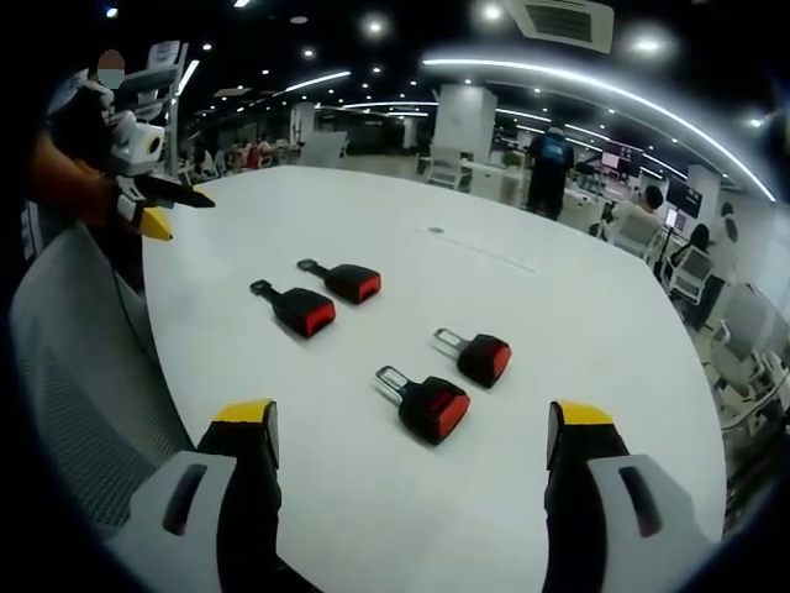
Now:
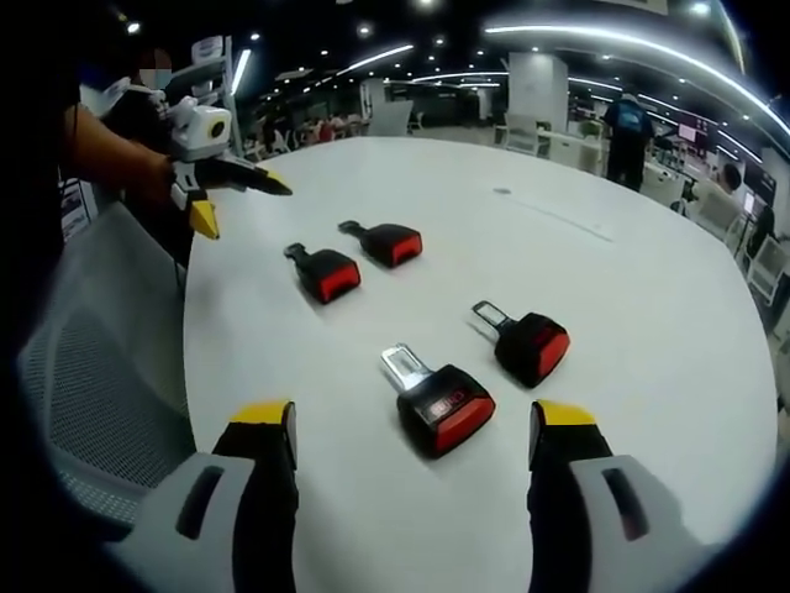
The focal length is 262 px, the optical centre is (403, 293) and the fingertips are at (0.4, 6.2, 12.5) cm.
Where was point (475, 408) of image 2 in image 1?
[459, 403]
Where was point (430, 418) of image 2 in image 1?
[430, 413]
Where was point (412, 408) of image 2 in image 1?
[413, 409]
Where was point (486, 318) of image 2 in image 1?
[446, 341]
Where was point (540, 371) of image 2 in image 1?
[494, 376]
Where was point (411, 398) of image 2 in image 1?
[410, 402]
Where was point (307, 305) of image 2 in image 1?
[290, 339]
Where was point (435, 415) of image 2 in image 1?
[433, 410]
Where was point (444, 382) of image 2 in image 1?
[433, 387]
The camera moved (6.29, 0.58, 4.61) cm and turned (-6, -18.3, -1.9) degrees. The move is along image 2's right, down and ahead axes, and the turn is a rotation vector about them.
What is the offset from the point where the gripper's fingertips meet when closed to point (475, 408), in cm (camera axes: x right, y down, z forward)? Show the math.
Match in image 1: (459, 403)
Lens distortion: small
With the camera's turn undone = (459, 403) rotated by (6, 18.3, 1.9) degrees = (548, 387)
Disparity in x = 548 − 475 = 73 px
Pixels from centre = 548 − 403 = 145 px
Depth = (focal length × move right − pixels from centre × move ahead) ÷ disparity = (262 × 6.29 − 145 × 4.61) ÷ 73 = (1647.98 − 668.45) ÷ 73 = 979.53 ÷ 73 = 13.4 cm
Right of the camera ≈ 4.1 cm
Down from the camera ≈ 6.5 cm
From the fingertips = (right, down, depth) − fingertips = (4.1, 6.5, 13.4) − (0.4, 6.2, 12.5) = (3.7, 0.3, 0.9) cm
Between the fingers? maybe
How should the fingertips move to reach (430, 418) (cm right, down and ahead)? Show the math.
Match in image 1: (430, 413)
Lens distortion: small
With the camera's turn undone = (430, 413) rotated by (6, 18.3, 1.9) degrees = (514, 392)
Disparity in x = 514 − 430 = 84 px
Pixels from centre = 514 − 403 = 111 px
Depth = (focal length × move right − pixels from centre × move ahead) ÷ disparity = (262 × 6.29 − 111 × 4.61) ÷ 84 = (1647.98 − 511.71) ÷ 84 = 1136.27 ÷ 84 = 13.5 cm
Right of the camera ≈ 1.5 cm
Down from the camera ≈ 6.9 cm
From the fingertips = (right, down, depth) − fingertips = (1.5, 6.9, 13.5) − (0.4, 6.2, 12.5) = (1.1, 0.7, 1.0) cm
Between the fingers? maybe
